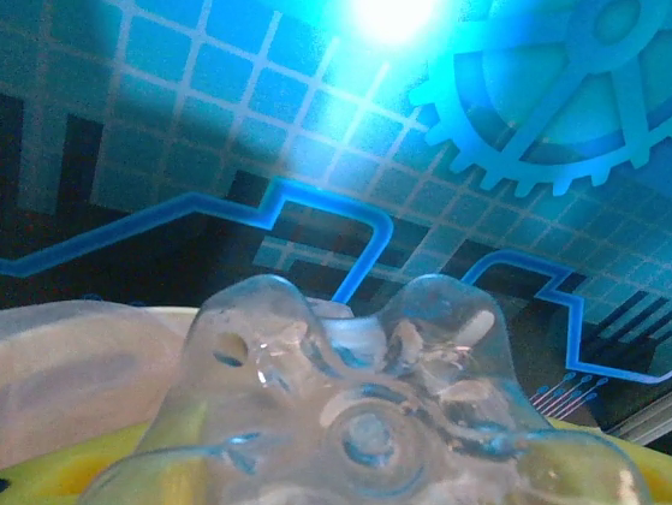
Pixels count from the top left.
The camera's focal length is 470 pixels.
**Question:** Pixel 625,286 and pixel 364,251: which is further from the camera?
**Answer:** pixel 625,286

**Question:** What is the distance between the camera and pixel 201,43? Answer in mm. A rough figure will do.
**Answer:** 277 millimeters

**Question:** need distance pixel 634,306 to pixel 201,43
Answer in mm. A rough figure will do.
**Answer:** 552 millimeters

